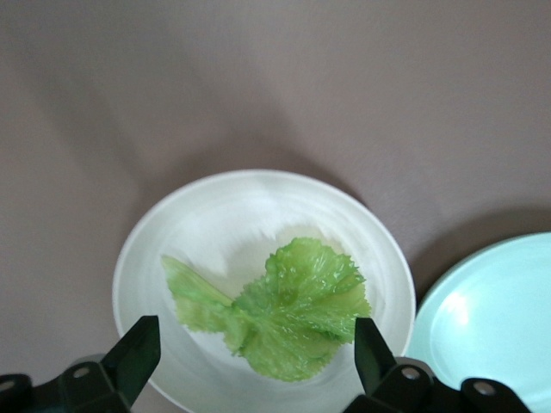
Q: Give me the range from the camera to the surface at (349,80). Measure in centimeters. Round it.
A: about 23 cm
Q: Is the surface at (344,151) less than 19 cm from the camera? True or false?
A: false
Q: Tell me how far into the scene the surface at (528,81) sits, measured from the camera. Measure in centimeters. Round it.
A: about 22 cm
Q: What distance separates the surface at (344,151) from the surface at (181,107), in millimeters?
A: about 122 mm
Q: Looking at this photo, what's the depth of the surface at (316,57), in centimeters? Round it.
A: about 22 cm
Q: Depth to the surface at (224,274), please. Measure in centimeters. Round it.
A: about 27 cm
